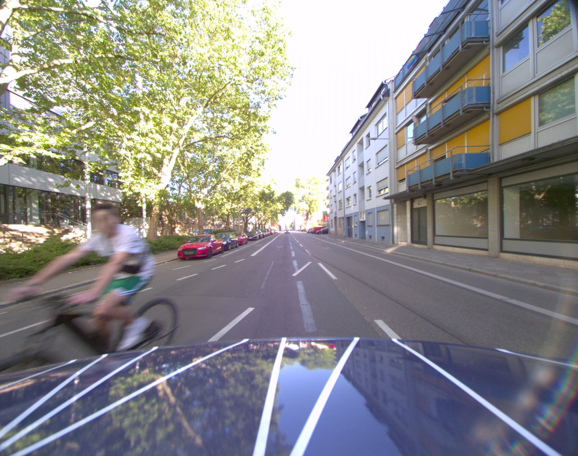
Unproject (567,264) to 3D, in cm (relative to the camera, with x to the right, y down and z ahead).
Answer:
(872, 116, 691)

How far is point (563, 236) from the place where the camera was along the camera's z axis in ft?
42.8

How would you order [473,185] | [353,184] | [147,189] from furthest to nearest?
[353,184]
[147,189]
[473,185]

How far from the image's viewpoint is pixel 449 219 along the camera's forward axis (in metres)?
13.0

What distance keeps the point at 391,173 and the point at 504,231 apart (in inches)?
377

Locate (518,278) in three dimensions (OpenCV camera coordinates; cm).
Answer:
(680, 150, 650)

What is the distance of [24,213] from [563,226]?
130 ft

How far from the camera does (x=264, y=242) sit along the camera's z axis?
1048 inches

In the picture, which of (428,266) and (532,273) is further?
(428,266)

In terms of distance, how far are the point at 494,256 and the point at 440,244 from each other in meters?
3.38

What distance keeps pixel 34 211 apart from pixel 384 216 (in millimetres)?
31382

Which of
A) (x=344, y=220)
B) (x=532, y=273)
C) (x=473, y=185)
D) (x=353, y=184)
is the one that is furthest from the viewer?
(x=344, y=220)

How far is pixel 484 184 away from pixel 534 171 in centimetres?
200

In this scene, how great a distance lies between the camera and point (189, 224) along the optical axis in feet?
170

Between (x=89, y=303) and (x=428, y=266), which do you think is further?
(x=428, y=266)

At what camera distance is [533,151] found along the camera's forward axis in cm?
777

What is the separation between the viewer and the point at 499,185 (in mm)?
9010

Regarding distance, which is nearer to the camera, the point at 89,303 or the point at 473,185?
the point at 89,303

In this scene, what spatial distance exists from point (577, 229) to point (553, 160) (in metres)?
10.9

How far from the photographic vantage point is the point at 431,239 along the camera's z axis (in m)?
13.1

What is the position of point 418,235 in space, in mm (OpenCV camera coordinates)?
(8638, 549, 14488)

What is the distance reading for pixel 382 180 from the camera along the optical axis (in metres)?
19.8

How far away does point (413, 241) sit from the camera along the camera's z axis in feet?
49.8
